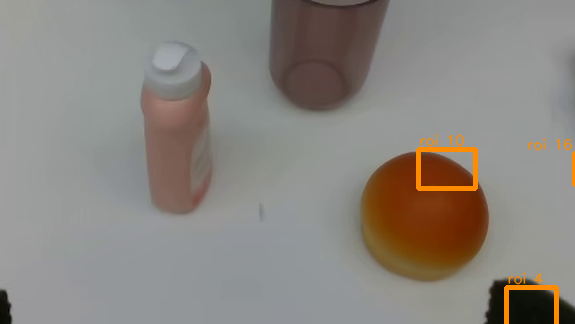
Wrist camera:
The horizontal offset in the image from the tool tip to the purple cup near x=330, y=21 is 0.053 m to the right.
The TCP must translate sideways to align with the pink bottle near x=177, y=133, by 0.026 m to the left.
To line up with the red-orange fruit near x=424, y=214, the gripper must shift right.
